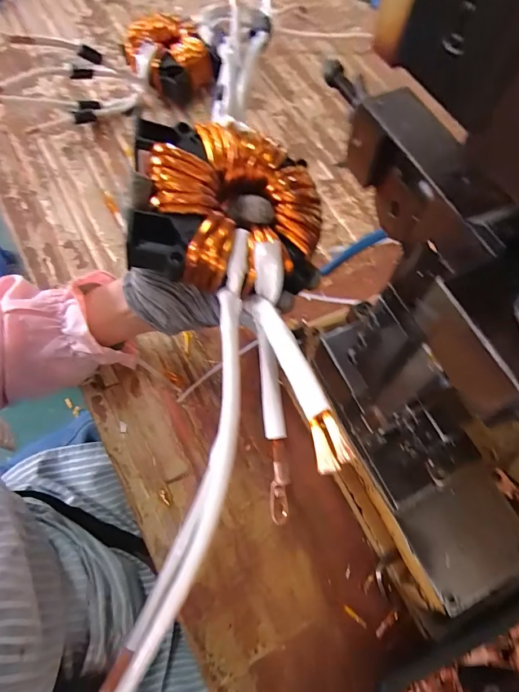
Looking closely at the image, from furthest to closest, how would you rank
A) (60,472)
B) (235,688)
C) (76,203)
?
(76,203) → (60,472) → (235,688)

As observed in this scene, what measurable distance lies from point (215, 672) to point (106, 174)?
57.0 centimetres

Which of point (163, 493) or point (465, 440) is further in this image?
point (163, 493)

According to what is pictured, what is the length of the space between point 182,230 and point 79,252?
0.27 meters

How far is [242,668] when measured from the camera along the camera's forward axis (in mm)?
279

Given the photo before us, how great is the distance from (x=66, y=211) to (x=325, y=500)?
1.518 ft

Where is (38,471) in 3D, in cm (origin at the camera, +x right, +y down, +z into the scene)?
(-25.7, 14.8, 43.4)

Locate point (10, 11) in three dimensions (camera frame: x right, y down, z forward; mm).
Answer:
(-403, -533, 705)

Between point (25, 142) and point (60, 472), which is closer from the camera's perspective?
point (60, 472)

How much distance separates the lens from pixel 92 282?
0.37 m

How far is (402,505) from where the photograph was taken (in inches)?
10.39

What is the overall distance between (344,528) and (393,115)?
1.035ft

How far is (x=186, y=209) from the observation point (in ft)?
0.84

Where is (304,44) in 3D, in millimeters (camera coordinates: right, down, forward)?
(73, -469, 671)

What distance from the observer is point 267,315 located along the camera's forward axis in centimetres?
25.4

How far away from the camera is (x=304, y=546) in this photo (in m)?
0.33

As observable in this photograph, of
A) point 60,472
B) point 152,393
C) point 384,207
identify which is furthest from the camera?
point 60,472

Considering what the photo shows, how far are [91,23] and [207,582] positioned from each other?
84.5 cm

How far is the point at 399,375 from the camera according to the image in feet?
0.65

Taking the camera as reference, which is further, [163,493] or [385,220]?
[163,493]

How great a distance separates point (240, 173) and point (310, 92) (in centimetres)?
44.3

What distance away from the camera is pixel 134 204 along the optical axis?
0.26 meters

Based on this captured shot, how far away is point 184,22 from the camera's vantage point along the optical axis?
59.8 centimetres
